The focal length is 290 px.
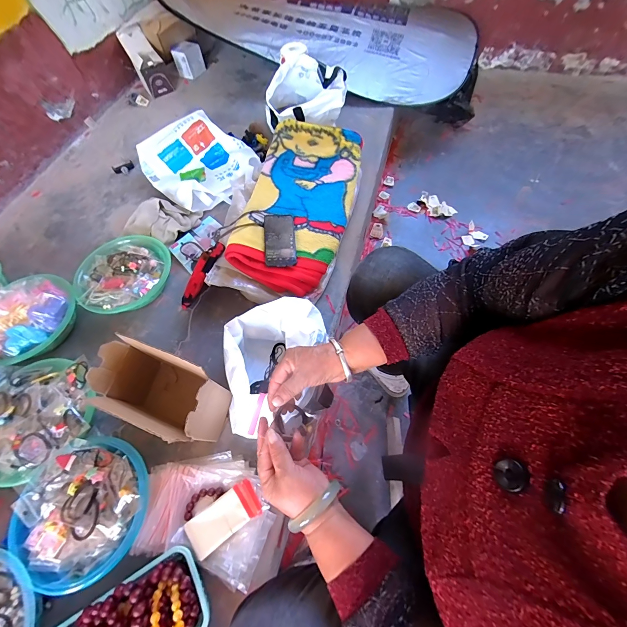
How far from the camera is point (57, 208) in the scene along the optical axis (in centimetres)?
98.3

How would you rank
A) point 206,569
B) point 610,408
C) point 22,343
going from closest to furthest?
point 610,408
point 206,569
point 22,343

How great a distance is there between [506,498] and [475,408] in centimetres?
7.0

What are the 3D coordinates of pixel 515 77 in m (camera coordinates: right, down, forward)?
(1.064, -1.246, 1.551)

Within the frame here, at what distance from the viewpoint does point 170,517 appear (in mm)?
528

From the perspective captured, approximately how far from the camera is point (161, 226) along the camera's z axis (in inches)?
34.05

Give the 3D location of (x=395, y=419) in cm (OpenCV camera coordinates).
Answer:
(22.1, 28.3, 78.7)

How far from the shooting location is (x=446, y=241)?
108.4 centimetres

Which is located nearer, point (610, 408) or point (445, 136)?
point (610, 408)

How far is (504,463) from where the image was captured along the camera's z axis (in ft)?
0.74

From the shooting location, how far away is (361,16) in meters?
1.39

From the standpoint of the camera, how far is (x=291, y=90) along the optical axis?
109.9 cm

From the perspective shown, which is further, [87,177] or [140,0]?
[140,0]

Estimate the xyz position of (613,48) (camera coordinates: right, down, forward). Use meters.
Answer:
(1.382, -1.221, 1.353)

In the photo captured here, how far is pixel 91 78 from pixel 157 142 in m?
0.59

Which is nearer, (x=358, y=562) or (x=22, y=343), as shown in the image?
(x=358, y=562)

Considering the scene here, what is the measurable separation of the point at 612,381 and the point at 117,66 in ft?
6.36

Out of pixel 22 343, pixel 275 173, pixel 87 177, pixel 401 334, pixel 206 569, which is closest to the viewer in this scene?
pixel 401 334

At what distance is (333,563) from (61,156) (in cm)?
157.5

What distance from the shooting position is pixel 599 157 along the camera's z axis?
1.26 metres

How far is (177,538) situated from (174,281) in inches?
23.52

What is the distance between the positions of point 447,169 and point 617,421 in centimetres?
134.9

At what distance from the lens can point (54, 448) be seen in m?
0.55
